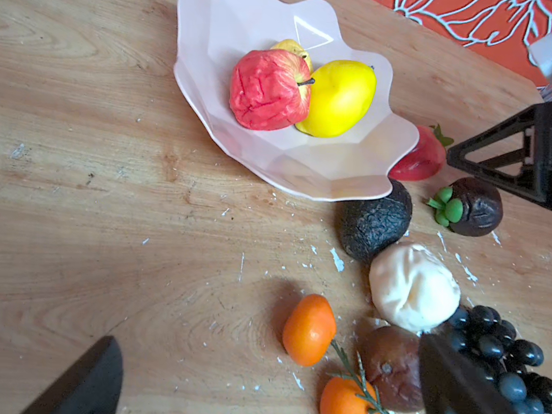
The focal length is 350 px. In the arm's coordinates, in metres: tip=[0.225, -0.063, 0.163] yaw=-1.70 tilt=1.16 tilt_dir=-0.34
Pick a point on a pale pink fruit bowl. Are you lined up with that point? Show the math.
Pale pink fruit bowl: at (248, 11)
Going straight down, the gripper lands at: (154, 394)
Error right in the picture ≈ 0.030 m
Error up in the picture ≈ 0.322 m
Picture right, in the arm's axes = (cos(yaw), sin(yaw)) = (cos(-1.70), sin(-1.70)) = (-0.129, -0.992)
Picture up, in the arm's axes = (-sin(yaw), cos(yaw)) = (0.992, -0.129)
Move = error right · picture right + error up · picture up = 0.030 · (-0.129, -0.992) + 0.322 · (0.992, -0.129) = (0.316, -0.071) m
Goal = tip + move = (0.225, -0.063) + (0.316, -0.071) = (0.541, -0.134) m
Distance to move = √(0.316² + (-0.071)²) = 0.324 m
Lined up (within 0.02 m)? 0.324 ≥ 0.02, so no
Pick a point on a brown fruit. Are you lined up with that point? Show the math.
Brown fruit: at (390, 366)
Going straight down, the gripper lands at: (154, 394)
Error right in the picture ≈ 0.150 m
Error up in the picture ≈ 0.017 m
Picture right, in the arm's axes = (cos(yaw), sin(yaw)) = (cos(-1.70), sin(-1.70)) = (-0.129, -0.992)
Picture up, in the arm's axes = (-sin(yaw), cos(yaw)) = (0.992, -0.129)
Move = error right · picture right + error up · picture up = 0.150 · (-0.129, -0.992) + 0.017 · (0.992, -0.129) = (-0.002, -0.151) m
Goal = tip + move = (0.225, -0.063) + (-0.002, -0.151) = (0.223, -0.214) m
Distance to move = √((-0.002)² + (-0.151)²) = 0.151 m
Lined up (within 0.02 m)? 0.151 ≥ 0.02, so no
